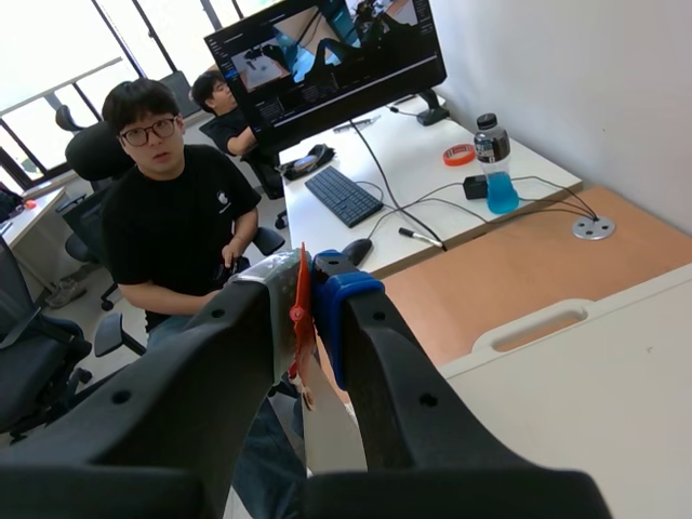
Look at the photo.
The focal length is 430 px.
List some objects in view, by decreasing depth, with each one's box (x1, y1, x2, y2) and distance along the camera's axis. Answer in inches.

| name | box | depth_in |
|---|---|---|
| black office chair | [55, 105, 84, 132] | 115.3 |
| black office chair | [200, 121, 288, 229] | 103.2 |
| black office chair | [0, 238, 92, 441] | 66.1 |
| black office chair | [56, 121, 134, 311] | 51.7 |
| black keyboard | [305, 167, 383, 228] | 49.5 |
| orange tape roll | [443, 144, 476, 167] | 47.5 |
| black computer monitor | [205, 0, 447, 151] | 47.4 |
| black eyeglasses | [120, 118, 175, 147] | 42.6 |
| black computer mouse | [342, 239, 373, 266] | 40.2 |
| black power adapter | [463, 175, 488, 200] | 39.8 |
| blue liquid bottle | [475, 114, 519, 214] | 33.8 |

